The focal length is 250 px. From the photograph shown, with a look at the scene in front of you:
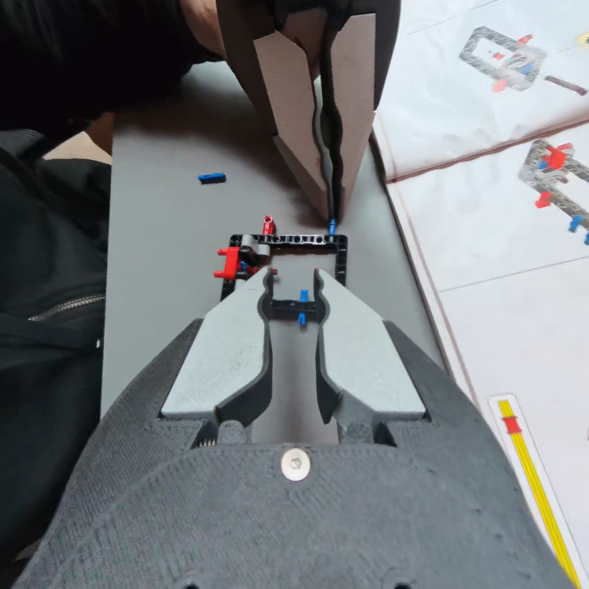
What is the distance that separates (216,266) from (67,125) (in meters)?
0.294

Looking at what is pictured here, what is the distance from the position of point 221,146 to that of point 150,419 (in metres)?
0.233

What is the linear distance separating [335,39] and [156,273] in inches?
7.69

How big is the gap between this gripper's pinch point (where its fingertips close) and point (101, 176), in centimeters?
25.0

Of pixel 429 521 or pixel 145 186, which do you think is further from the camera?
pixel 145 186

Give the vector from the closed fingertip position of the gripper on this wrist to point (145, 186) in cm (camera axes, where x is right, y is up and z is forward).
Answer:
(-14.0, 8.8, 8.0)

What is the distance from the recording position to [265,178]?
0.205m

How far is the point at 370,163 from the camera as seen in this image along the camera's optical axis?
187mm

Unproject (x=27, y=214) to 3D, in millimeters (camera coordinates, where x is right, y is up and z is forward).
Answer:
(-240, 72, 222)

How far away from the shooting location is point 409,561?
0.038 meters

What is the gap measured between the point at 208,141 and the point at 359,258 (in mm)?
179

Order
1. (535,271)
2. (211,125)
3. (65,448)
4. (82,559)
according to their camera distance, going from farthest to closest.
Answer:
(211,125) → (65,448) → (535,271) → (82,559)

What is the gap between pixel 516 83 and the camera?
167 mm

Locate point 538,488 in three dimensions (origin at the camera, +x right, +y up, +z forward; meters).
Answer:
(0.122, -0.097, 0.124)

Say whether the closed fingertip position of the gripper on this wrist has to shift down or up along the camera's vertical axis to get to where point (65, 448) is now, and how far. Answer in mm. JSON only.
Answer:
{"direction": "down", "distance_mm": 130}

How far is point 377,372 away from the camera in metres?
0.074

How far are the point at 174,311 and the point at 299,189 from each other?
0.139 m

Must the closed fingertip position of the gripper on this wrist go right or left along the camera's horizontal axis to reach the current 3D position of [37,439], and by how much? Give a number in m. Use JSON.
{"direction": "left", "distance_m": 0.182}

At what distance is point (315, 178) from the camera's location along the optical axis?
0.156m

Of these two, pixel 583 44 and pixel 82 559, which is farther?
pixel 583 44

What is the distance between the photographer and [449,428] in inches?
2.37

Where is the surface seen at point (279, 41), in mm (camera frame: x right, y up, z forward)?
(-8, 126, 123)

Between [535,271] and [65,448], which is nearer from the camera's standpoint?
[535,271]

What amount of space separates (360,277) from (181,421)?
139 mm

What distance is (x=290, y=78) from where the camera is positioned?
130 millimetres

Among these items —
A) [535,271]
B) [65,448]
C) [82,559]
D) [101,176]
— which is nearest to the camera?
[82,559]

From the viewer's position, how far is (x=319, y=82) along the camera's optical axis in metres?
0.214
